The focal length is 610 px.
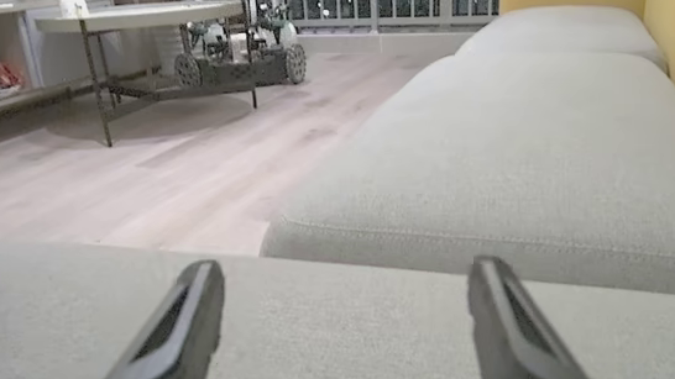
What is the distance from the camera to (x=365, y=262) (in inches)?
25.59

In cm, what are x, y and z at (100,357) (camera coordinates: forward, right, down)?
(37.1, -14.7, 10.4)

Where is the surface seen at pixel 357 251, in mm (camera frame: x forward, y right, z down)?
(652, 22, 67)

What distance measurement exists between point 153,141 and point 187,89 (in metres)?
0.628

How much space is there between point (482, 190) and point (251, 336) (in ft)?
1.223

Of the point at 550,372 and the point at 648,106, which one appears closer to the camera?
the point at 550,372

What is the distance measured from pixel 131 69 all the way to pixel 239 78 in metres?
0.817

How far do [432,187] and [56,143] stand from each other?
6.899 ft

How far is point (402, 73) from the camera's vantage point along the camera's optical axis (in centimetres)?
336.8

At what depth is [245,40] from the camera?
3120mm

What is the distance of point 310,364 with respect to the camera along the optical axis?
348 millimetres

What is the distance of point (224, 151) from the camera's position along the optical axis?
2.177 m

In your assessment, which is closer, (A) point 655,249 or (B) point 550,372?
(B) point 550,372

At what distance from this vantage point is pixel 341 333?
379mm

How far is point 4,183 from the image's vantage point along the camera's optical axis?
1.963 metres

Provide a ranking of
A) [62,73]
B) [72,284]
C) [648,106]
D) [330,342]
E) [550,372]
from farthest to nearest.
[62,73]
[648,106]
[72,284]
[330,342]
[550,372]

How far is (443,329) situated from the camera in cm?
37.9

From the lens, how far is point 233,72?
3080 millimetres

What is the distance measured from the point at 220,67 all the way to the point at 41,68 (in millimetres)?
837

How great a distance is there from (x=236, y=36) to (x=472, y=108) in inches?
95.62

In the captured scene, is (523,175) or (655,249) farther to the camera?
(523,175)

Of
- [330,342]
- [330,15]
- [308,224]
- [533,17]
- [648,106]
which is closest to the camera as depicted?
[330,342]

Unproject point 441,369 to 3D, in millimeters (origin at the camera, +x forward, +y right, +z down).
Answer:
(336, 58, 101)
